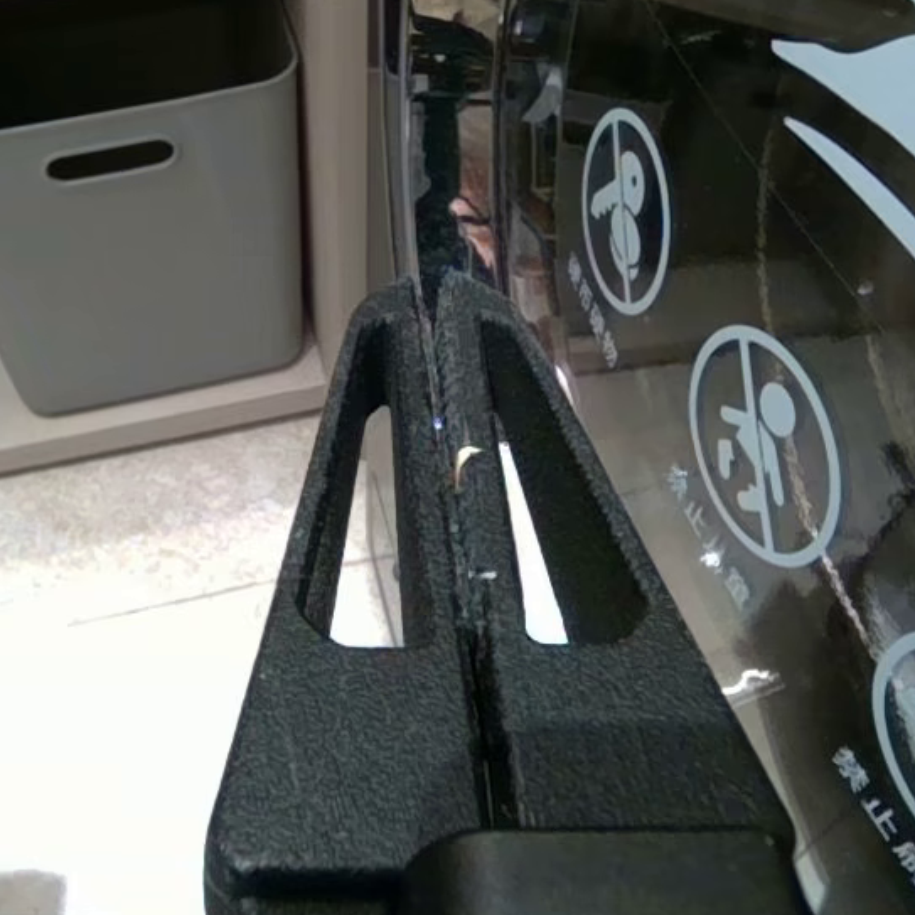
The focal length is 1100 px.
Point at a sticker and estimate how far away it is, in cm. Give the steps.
Location: (760, 423)
Opposite edges: (727, 326), (800, 563)
Apparent size = √((800 − 727)² + (563 − 326)²) = 248 px
True size ≈ 5.2 cm
Depth = focal length × true size / apparent size = 1100 × 5.2 / 248 = 23.1 cm
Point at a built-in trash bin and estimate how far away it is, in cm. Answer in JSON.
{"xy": [93, 128], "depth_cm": 66.4}
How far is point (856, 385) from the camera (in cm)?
20.4
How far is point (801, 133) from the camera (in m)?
0.204
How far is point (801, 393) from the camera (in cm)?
22.0
